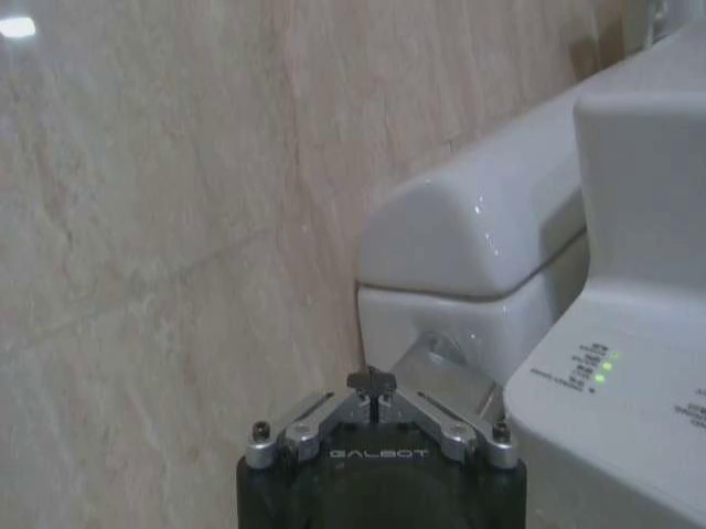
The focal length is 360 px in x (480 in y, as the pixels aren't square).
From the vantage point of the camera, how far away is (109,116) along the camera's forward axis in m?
0.250

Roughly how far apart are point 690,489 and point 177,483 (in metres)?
0.284

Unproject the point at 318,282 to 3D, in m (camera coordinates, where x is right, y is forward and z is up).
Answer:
(-0.034, 0.327, -0.007)

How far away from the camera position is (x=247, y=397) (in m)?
0.287

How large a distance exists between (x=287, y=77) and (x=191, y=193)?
119 mm

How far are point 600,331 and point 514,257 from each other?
0.064 metres

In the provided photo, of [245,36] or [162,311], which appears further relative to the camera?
[245,36]

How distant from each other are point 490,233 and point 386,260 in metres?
0.095

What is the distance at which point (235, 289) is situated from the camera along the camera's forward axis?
0.944 ft

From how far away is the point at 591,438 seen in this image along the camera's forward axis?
13.9 centimetres

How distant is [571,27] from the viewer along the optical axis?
628mm

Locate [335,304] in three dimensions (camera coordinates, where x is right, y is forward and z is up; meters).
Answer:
(-0.019, 0.336, -0.022)

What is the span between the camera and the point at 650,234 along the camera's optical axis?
0.593 ft

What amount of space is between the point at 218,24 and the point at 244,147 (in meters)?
0.078

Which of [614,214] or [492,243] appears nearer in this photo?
[614,214]

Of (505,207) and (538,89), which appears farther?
(538,89)

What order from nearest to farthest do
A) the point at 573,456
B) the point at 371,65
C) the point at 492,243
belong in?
the point at 573,456 < the point at 492,243 < the point at 371,65

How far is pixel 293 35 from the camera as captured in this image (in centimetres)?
33.0

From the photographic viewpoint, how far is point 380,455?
0.407 feet

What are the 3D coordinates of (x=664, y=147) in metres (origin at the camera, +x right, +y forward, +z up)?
(0.145, 0.165, 0.045)

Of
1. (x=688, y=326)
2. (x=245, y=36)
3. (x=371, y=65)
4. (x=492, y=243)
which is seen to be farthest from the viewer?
(x=371, y=65)

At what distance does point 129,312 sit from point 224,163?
0.109 metres

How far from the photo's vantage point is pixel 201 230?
277 millimetres
